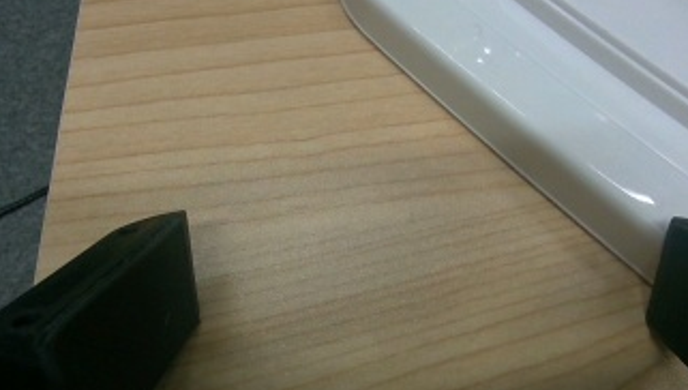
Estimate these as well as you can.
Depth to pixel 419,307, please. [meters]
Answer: Roughly 0.101 meters.
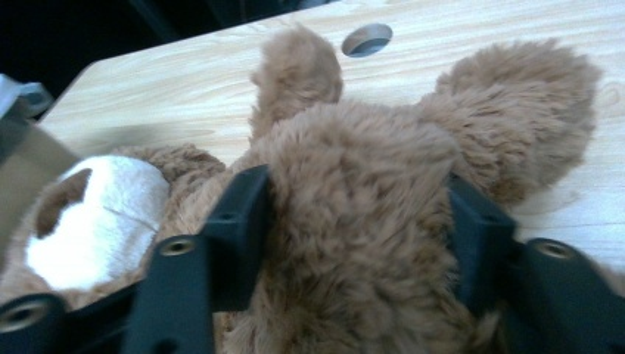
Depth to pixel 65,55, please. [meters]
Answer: Roughly 1.209 meters.
